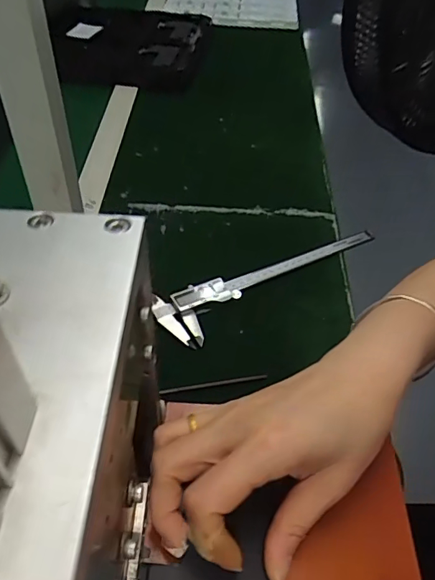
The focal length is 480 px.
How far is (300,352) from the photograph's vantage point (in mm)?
470

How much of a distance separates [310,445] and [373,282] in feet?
1.813

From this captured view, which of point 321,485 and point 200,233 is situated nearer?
point 321,485

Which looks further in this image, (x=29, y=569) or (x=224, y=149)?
(x=224, y=149)

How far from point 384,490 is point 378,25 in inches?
21.93

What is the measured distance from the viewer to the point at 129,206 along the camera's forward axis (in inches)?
24.83

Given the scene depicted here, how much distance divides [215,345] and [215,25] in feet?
2.831

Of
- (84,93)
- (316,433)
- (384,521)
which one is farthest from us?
(84,93)

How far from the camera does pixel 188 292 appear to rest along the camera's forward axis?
498mm

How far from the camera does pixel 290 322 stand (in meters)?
0.500

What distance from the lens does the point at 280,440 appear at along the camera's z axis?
0.200 meters

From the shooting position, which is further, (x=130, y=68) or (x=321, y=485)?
(x=130, y=68)

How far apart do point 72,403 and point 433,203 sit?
631 millimetres

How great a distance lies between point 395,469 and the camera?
0.831 feet

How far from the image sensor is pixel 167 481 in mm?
211

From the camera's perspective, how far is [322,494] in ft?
0.700

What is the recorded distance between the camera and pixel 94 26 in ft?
3.134

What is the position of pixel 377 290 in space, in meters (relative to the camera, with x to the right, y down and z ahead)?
(0.235, 0.008, 0.720)

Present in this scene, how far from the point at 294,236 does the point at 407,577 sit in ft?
1.466

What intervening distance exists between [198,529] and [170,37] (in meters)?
0.944

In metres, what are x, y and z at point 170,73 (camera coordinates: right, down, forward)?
(-0.081, -0.348, 0.873)

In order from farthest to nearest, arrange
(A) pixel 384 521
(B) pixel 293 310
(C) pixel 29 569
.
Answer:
(B) pixel 293 310
(A) pixel 384 521
(C) pixel 29 569

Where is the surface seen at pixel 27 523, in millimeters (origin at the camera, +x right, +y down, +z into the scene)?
(-46, 57, 105)
